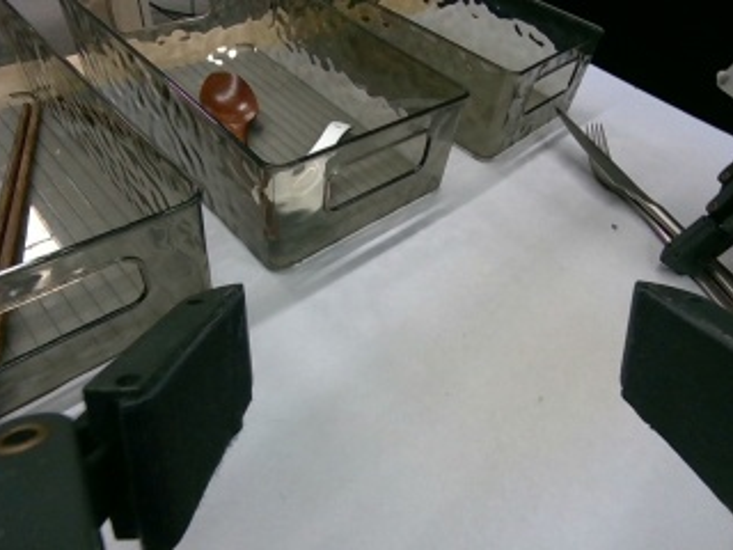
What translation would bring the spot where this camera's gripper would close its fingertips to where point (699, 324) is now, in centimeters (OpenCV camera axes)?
(3.4, 0.0, -4.0)

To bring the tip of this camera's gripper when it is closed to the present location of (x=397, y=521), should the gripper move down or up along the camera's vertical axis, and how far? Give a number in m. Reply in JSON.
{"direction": "down", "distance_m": 0.097}

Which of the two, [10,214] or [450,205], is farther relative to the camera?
[450,205]

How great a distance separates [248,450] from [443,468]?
0.089m

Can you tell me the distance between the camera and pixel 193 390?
0.075 metres

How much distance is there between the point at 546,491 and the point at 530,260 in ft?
0.501

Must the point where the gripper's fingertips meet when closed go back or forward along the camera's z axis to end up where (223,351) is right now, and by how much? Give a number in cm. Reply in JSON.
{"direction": "back", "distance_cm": 2.7}

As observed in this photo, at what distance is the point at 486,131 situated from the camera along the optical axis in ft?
1.243

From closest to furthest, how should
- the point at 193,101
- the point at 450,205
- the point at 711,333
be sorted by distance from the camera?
the point at 711,333 → the point at 193,101 → the point at 450,205

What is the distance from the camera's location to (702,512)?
22.5 cm

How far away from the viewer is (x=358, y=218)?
1.028ft

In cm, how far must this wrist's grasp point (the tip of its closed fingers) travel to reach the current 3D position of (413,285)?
18.8

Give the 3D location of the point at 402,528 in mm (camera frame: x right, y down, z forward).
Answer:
(15, 107, 209)

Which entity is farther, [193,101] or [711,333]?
[193,101]

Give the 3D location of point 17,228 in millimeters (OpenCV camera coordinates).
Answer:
(-194, -26, 288)

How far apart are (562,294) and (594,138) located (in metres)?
0.208

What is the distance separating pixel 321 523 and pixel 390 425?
5.4 centimetres

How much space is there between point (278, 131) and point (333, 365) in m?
0.207

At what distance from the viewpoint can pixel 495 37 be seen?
49.0 centimetres

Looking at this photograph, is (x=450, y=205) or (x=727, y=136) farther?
(x=727, y=136)

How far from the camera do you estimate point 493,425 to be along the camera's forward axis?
0.245 m

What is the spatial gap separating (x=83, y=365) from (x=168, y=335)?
186 millimetres

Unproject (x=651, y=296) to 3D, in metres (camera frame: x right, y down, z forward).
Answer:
(0.049, 0.004, 0.083)

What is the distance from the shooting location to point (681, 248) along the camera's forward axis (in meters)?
0.318

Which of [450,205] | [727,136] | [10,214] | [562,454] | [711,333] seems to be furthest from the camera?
[727,136]

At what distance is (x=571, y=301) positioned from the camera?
307mm

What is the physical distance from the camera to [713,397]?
7.0 cm
